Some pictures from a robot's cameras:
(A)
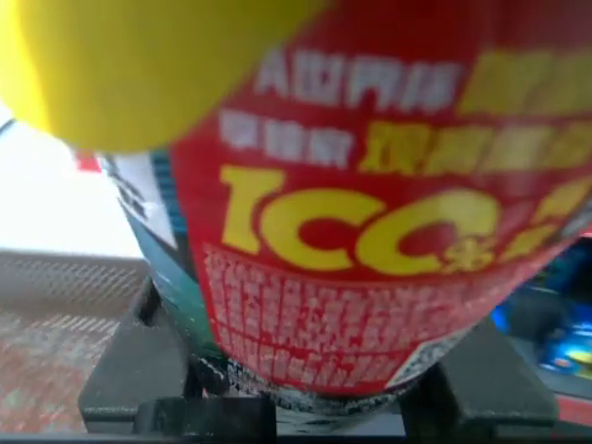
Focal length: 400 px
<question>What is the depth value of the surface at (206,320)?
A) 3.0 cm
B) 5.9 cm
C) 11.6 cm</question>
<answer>B</answer>
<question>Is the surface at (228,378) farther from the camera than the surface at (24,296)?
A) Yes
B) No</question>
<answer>B</answer>
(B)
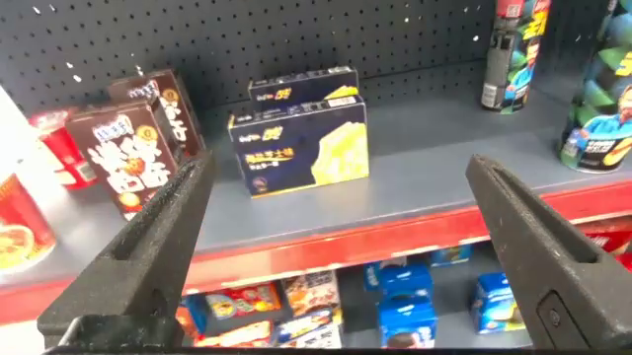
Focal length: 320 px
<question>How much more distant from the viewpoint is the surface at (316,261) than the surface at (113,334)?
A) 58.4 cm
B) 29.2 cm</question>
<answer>B</answer>
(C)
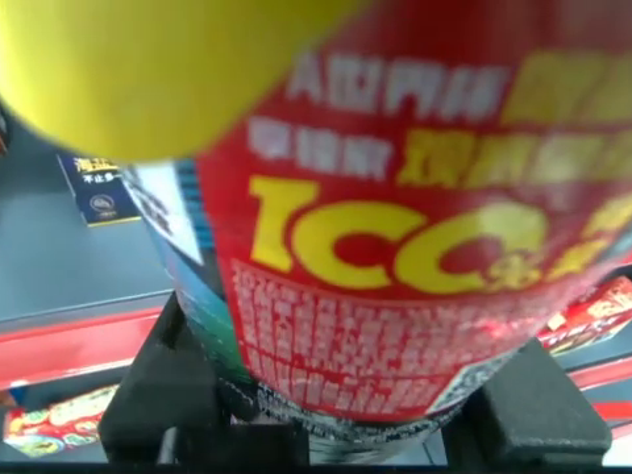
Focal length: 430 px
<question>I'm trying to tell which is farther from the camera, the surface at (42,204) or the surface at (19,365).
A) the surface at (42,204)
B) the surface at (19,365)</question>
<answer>A</answer>
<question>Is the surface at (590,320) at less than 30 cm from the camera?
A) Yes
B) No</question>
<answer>B</answer>
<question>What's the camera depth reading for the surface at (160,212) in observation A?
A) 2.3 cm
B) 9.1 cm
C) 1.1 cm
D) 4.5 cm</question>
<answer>D</answer>
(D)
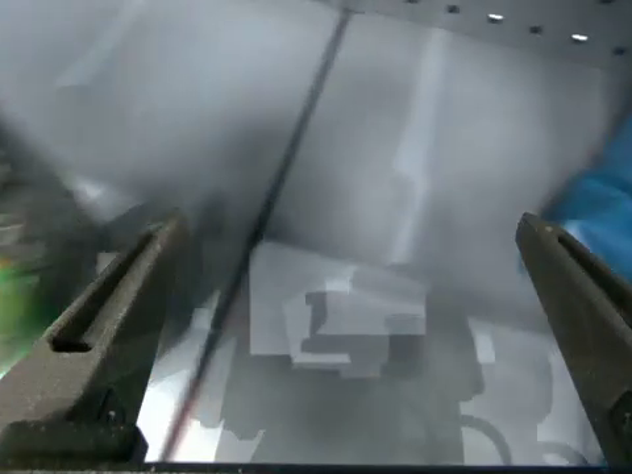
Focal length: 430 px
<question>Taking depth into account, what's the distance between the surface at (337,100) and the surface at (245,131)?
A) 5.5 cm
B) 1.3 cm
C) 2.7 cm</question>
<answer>A</answer>
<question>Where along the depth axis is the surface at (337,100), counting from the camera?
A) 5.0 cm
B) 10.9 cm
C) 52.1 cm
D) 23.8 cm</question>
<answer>D</answer>
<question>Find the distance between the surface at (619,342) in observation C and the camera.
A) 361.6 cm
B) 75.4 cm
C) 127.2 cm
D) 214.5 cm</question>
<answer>B</answer>
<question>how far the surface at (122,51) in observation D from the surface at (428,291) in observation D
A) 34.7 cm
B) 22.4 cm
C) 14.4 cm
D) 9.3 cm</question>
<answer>B</answer>
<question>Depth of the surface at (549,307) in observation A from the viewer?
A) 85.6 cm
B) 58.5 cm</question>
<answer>A</answer>
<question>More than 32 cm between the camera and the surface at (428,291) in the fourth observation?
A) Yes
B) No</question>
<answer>B</answer>
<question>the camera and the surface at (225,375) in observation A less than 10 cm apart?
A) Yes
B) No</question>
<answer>A</answer>
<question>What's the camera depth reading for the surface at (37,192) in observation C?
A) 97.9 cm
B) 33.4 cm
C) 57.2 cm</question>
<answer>B</answer>
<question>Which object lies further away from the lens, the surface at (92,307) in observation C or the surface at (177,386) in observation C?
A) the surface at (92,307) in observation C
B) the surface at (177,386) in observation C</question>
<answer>A</answer>
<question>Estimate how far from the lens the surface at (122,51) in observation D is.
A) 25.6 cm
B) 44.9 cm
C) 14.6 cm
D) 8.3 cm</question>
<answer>A</answer>
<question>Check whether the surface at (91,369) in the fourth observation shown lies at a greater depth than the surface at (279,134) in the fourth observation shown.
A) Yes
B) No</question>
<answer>B</answer>
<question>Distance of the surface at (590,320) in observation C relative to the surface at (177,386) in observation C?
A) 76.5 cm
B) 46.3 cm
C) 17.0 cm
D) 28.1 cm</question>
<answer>A</answer>
